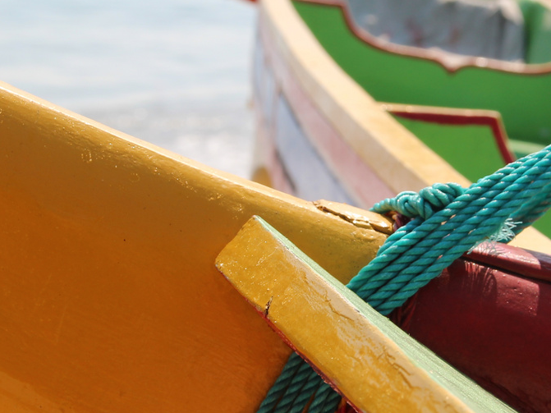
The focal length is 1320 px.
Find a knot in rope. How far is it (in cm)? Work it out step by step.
Position in the image: (421, 199)
Edge pixels: (372, 210), (465, 190)
Size in pixels = sqrt((465 - 372)**2 + (210 - 190)**2) = 95 px
Real size ~ 4.3 cm
Depth = focal length * real size / size in pixels = 1320 * 4.3 / 95 = 59.7 cm
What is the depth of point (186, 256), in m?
0.57
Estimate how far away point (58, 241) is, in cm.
57.1
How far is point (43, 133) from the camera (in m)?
0.57
